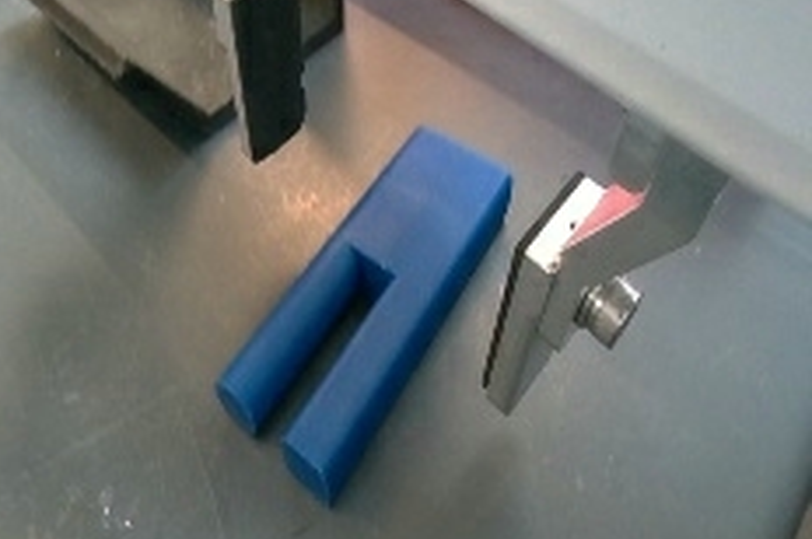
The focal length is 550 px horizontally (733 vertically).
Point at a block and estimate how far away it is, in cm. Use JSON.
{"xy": [425, 225], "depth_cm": 16.8}
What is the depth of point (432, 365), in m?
0.162
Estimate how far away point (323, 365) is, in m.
0.163
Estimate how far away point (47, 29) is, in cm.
25.4
